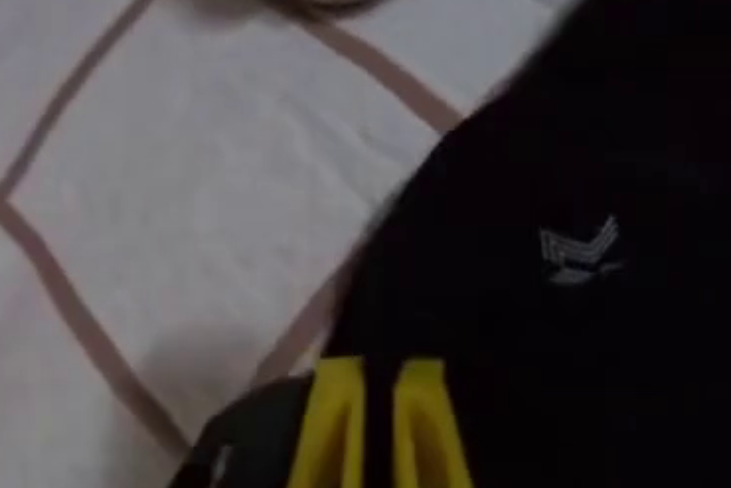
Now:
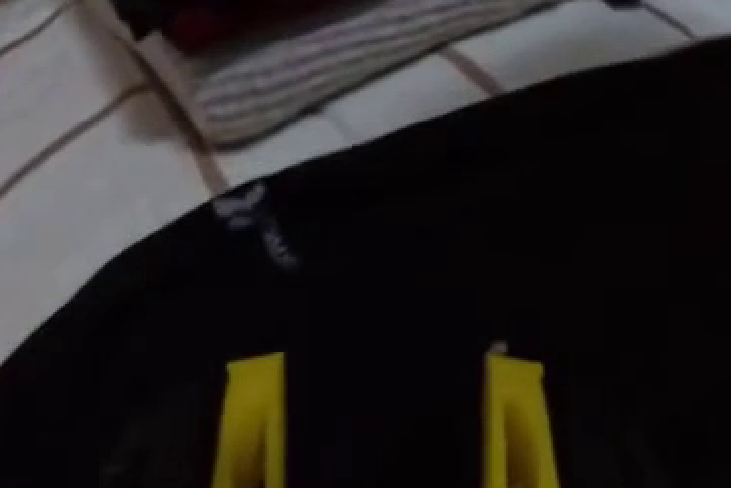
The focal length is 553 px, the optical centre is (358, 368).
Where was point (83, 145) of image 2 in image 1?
[129, 52]
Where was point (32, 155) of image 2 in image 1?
[59, 82]
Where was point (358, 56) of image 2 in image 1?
out of view
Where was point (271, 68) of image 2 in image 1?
out of view
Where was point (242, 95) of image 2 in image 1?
out of view
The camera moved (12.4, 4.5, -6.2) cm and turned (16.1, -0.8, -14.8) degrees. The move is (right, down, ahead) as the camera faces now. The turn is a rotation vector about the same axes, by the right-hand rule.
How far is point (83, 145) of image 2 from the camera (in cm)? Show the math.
Same point in image 1: (129, 52)
Lens distortion: too large to triangulate
Depth ≈ 36.5 cm
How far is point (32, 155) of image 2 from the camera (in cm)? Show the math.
Same point in image 1: (59, 82)
Lens distortion: too large to triangulate
Depth ≈ 37.1 cm
